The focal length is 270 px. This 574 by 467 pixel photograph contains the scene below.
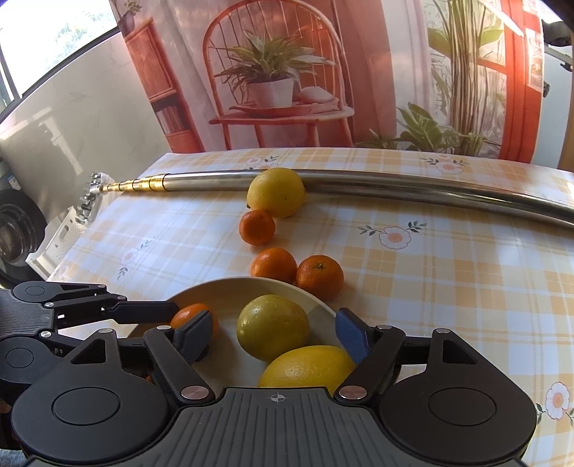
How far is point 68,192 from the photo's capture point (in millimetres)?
1107

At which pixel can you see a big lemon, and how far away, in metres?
[276, 192], 0.260 metres

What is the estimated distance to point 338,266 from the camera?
202mm

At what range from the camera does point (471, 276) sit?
7.24 inches

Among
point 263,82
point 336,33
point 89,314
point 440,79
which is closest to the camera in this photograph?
point 89,314

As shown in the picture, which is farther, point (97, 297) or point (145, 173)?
point (145, 173)

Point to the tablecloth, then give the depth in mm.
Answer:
[448,280], 189 mm

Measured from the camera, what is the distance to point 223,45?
1.869 feet

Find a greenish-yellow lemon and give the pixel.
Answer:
[273,327]

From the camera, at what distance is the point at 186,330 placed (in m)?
0.11

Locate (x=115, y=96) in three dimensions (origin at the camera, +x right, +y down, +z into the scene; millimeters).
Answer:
(-731, -708, 916)

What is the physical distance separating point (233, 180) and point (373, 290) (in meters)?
0.23

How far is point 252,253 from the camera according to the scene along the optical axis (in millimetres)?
270

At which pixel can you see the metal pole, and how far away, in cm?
[395,187], 25.6 cm

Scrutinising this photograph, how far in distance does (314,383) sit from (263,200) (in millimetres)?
191

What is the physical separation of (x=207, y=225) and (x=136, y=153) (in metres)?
1.11

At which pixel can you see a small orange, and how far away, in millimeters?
(257, 227), 257 millimeters

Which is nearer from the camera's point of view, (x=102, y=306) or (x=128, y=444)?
(x=128, y=444)

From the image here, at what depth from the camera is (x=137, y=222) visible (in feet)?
1.24

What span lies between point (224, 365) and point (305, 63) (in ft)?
2.19

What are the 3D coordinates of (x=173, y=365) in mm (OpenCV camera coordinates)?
(-29, 32, 67)

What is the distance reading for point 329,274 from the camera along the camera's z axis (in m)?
0.20
